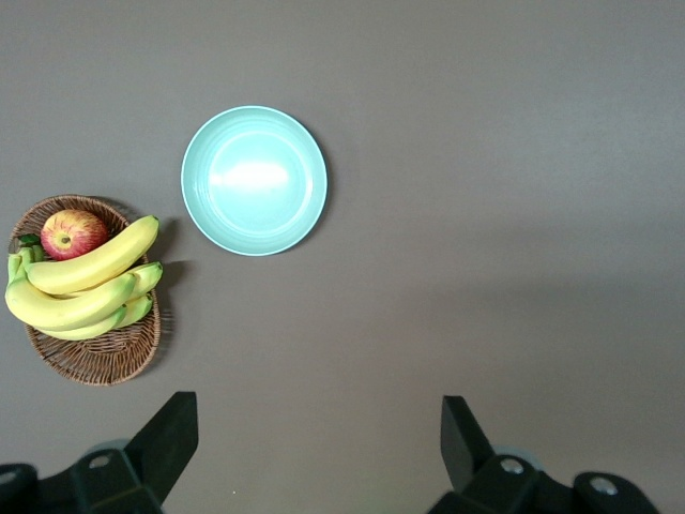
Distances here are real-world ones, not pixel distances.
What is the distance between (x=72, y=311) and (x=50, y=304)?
3.3 centimetres

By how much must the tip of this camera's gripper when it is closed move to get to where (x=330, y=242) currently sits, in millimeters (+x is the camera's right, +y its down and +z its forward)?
(-12, -89, 424)

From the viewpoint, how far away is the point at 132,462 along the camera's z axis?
0.362ft

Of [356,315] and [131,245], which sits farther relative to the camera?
[356,315]

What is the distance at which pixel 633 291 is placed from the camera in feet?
1.897

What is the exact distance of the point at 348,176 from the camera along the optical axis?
57.2cm

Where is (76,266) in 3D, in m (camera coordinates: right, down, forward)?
(-0.342, 0.006, 0.523)

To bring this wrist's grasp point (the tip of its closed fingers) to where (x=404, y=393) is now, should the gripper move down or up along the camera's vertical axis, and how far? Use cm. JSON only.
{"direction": "down", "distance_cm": 13.5}

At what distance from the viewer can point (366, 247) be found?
1.925ft

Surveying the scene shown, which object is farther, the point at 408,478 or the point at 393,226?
the point at 408,478

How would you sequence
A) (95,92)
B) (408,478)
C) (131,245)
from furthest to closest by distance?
1. (408,478)
2. (95,92)
3. (131,245)

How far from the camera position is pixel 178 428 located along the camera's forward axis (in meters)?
0.133

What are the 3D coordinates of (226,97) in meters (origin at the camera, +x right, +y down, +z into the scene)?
(-0.163, -0.223, 0.563)

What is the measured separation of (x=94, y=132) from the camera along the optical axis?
58.0cm

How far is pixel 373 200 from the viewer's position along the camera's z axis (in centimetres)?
57.6

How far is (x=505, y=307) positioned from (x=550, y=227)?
5.01 inches

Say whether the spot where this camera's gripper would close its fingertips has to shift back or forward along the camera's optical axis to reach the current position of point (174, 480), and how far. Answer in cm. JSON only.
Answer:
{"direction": "back", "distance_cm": 3.4}

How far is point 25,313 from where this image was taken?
516 mm

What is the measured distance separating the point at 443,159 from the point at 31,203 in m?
0.598

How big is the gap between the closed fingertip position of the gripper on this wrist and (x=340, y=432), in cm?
51.4

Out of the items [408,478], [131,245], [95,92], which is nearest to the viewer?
[131,245]

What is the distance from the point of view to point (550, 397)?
61.0 cm

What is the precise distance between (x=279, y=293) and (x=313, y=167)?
0.613 feet

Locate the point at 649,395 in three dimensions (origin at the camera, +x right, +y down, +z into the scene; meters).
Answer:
(0.443, 0.196, 0.601)

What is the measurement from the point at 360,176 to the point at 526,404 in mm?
415

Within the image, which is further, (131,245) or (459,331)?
(459,331)

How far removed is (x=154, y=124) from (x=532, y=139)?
0.517 m
